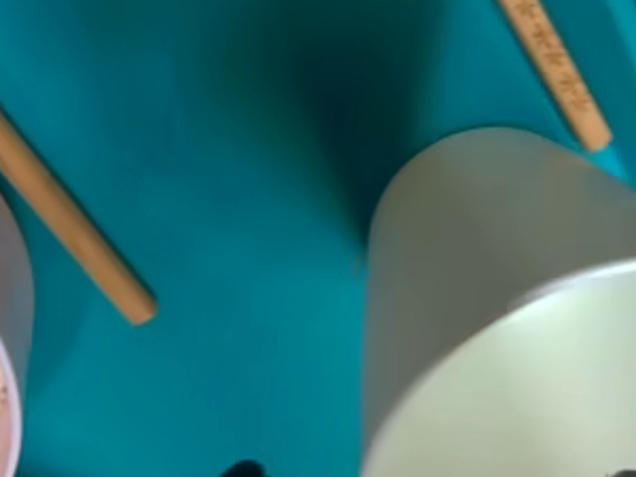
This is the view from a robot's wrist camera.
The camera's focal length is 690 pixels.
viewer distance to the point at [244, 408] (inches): 7.6
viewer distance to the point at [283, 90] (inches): 6.0
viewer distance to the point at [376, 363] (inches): 4.1
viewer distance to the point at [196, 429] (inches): 7.8
